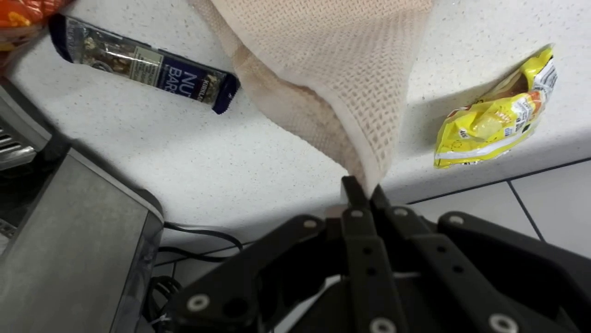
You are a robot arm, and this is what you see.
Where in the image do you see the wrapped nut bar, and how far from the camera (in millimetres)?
[148, 67], 306 mm

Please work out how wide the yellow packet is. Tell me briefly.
About 64 mm across.

